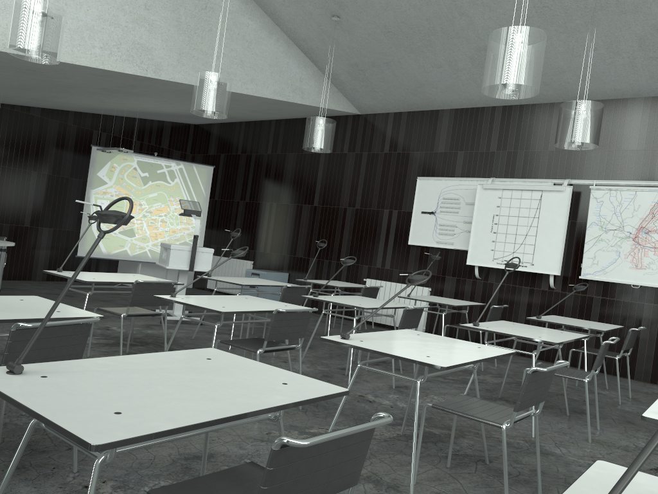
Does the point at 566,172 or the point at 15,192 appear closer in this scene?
the point at 566,172

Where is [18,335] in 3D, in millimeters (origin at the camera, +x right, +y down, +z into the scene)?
(-1180, 336, 2169)

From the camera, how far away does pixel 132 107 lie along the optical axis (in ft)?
28.7

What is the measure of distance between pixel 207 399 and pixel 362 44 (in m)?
6.51

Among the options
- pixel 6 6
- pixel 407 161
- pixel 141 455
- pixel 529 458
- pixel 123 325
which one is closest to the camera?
pixel 141 455

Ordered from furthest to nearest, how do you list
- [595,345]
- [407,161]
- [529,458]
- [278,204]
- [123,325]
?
[278,204] > [407,161] > [595,345] > [123,325] > [529,458]

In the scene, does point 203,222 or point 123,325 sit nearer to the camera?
point 123,325

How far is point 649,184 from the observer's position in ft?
21.3

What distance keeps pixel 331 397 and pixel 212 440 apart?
1570 mm

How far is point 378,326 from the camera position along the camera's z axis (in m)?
8.52

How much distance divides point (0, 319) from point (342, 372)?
10.7 feet

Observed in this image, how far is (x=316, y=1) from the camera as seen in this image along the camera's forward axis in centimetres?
678

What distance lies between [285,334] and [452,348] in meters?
1.15

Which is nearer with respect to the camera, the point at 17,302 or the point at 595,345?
the point at 17,302

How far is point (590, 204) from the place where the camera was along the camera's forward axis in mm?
6725

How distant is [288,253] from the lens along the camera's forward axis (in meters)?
9.70

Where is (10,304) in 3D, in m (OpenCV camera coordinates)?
(-1.55, 0.28, 2.78)

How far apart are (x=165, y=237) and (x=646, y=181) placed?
7.19 m

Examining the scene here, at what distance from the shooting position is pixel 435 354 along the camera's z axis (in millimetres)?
2764

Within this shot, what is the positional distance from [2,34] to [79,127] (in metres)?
4.94

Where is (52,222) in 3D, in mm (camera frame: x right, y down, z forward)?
(-4558, -408, 9389)

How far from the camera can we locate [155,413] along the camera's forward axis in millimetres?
1418

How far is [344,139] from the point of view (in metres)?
9.22
